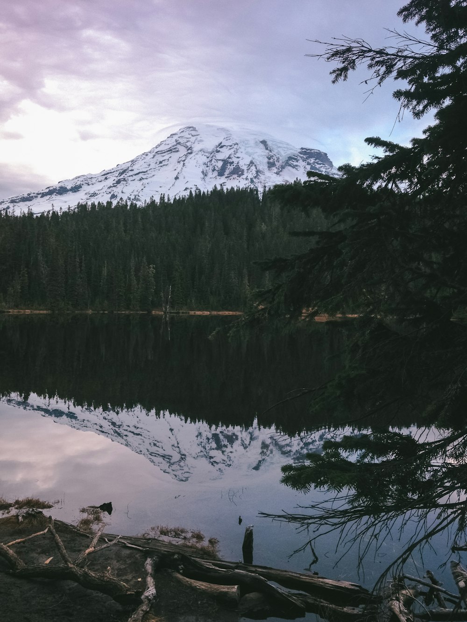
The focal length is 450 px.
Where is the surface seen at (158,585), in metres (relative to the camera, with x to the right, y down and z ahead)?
(-1.01, 3.70, 6.09)

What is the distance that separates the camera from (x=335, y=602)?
580cm

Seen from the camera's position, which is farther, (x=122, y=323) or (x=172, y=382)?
(x=122, y=323)

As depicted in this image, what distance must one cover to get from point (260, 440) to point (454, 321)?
10568 mm

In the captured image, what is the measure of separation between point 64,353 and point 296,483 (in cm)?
3205

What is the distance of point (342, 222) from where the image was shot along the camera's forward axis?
212 inches

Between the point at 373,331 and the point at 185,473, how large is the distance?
326 inches

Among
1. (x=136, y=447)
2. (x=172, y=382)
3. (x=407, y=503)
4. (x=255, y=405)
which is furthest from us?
(x=172, y=382)

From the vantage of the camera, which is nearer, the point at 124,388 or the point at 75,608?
the point at 75,608

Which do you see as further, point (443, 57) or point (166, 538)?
point (166, 538)

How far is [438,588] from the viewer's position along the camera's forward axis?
512cm

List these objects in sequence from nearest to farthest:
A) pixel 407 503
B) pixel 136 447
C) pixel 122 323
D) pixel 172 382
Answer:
pixel 407 503 < pixel 136 447 < pixel 172 382 < pixel 122 323

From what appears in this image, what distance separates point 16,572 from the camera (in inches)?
239

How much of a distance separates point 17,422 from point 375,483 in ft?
51.6

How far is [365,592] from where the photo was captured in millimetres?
5773

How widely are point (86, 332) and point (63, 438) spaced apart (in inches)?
1507

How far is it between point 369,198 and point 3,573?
7005 millimetres

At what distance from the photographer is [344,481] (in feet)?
12.3

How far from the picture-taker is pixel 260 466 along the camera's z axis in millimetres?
12562

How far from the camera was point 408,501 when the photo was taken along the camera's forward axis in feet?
12.4

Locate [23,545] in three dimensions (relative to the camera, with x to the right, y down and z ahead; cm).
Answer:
(-339, 378, 730)

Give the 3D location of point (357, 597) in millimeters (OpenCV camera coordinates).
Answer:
(1581, 3671, 5797)

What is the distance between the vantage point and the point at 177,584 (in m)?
6.13
